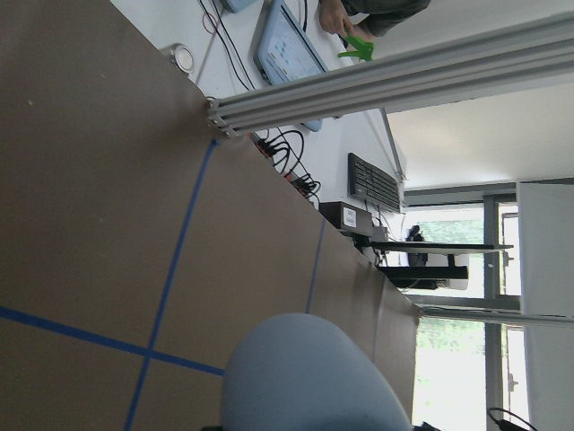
<question>How far is pixel (93, 408) from where the picture was taken?</question>
<answer>Around 53.9 cm.</answer>
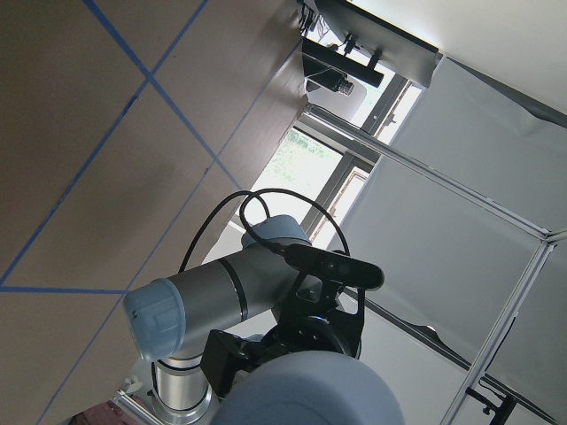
<question>How far is pixel (311, 395) from where the picture was taken?</question>
<answer>Around 18.2 cm.</answer>
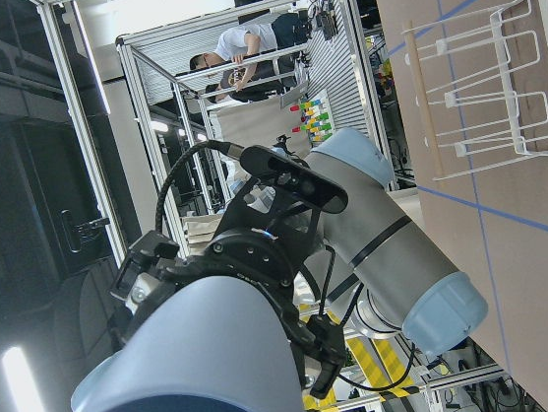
<question>How far is pixel (274, 269) from where the picture was taken?</question>
<answer>Around 34.1 cm.</answer>
